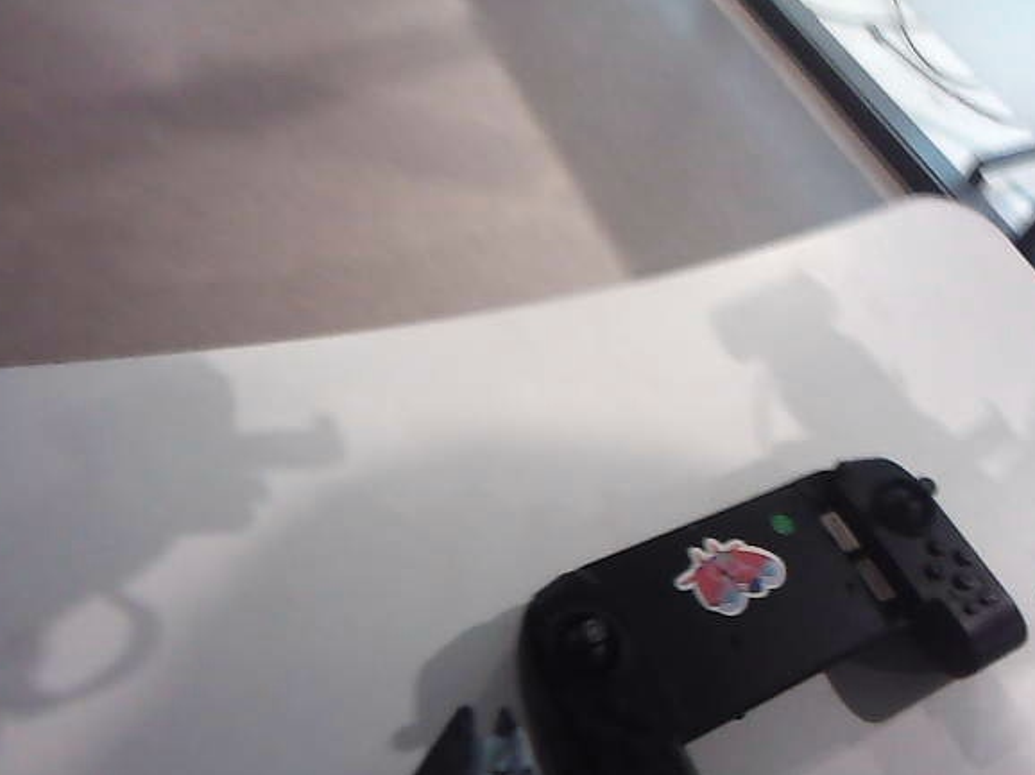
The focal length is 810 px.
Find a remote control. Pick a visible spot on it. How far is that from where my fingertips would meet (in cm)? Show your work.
Where the fingertips would meet: at (480, 739), depth: about 9.5 cm
Remote control: at (674, 634), depth: about 34.1 cm
Forward = object depth - fingertip depth = 34.1 - 9.5 = 24.6 cm
Right of the fingertips: about 5.7 cm
Down from the fingertips: about 5.5 cm
Straight-line distance = sqrt(forward^2 + right^2 + down^2) = sqrt(24.6^2 + 5.7^2 + 5.5^2) = 25.8 cm
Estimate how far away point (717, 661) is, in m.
0.339
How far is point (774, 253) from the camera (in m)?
0.528
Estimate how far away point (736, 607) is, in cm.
35.4
